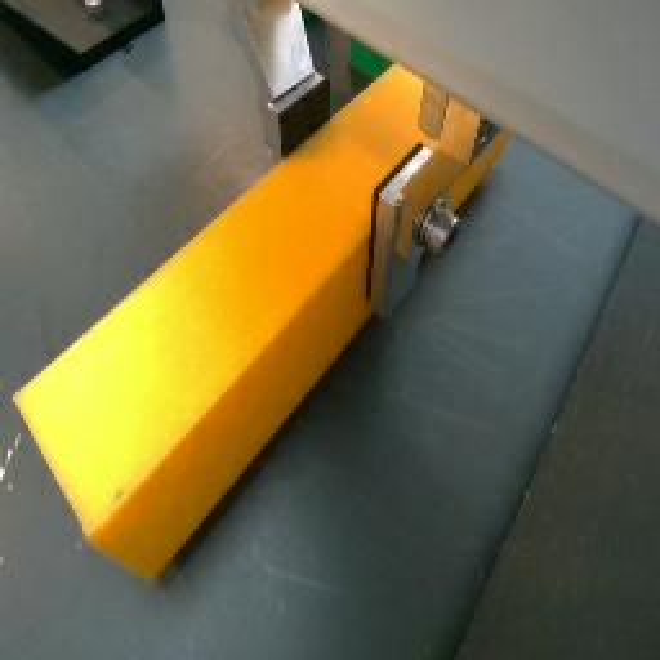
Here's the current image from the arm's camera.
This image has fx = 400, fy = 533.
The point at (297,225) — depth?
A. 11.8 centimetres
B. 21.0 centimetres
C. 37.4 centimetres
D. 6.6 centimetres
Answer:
A. 11.8 centimetres
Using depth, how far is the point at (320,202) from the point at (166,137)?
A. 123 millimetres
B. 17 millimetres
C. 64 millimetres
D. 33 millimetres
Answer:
A. 123 millimetres
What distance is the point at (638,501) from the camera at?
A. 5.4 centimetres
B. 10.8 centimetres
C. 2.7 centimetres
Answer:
B. 10.8 centimetres
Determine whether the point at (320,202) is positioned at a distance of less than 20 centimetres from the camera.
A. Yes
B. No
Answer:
A. Yes
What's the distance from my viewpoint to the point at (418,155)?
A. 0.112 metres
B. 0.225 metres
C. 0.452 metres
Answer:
A. 0.112 metres
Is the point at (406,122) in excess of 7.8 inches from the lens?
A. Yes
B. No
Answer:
B. No
